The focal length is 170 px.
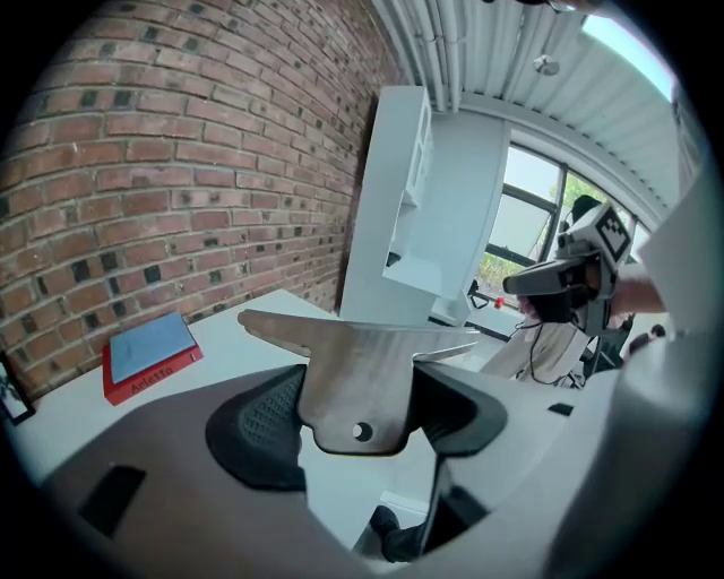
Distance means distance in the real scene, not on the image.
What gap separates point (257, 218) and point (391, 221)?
662 millimetres

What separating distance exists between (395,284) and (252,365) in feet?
2.71

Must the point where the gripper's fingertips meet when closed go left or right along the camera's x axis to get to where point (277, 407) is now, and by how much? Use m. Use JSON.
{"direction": "left", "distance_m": 0.046}

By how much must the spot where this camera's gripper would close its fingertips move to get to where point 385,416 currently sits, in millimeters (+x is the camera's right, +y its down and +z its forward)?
(4, 10, -40)

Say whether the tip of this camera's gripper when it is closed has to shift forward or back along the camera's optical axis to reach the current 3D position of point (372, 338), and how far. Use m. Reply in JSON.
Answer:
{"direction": "back", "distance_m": 0.020}

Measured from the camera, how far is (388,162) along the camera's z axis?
31.27 inches

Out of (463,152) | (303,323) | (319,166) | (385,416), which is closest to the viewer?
(385,416)

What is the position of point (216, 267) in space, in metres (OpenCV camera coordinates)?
(-0.437, -0.054, 0.423)

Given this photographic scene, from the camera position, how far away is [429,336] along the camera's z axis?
0.295 ft

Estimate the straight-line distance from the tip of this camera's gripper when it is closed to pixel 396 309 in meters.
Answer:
0.96

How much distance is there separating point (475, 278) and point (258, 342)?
2.58 meters

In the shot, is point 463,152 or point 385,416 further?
point 463,152

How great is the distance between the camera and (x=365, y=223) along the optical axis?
0.96m

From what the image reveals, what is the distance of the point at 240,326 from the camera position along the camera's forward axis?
431mm

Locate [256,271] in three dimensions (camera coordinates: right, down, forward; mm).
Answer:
(-385, -49, 568)

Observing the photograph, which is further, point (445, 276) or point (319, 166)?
point (445, 276)

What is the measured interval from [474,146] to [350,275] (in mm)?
2077

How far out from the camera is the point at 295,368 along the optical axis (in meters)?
0.08

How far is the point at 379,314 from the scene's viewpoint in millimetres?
1104

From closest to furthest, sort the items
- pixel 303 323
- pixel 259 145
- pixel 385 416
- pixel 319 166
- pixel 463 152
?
pixel 385 416
pixel 303 323
pixel 259 145
pixel 319 166
pixel 463 152

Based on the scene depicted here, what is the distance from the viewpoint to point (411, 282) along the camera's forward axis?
101.3 centimetres

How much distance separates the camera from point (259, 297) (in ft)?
1.90

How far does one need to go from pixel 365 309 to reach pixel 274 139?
1010 millimetres

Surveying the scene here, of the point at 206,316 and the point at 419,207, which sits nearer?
the point at 206,316

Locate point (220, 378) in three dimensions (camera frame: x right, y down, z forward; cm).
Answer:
(-30.0, 19.8, 27.4)

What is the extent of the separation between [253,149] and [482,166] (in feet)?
7.34

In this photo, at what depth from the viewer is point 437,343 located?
0.09 metres
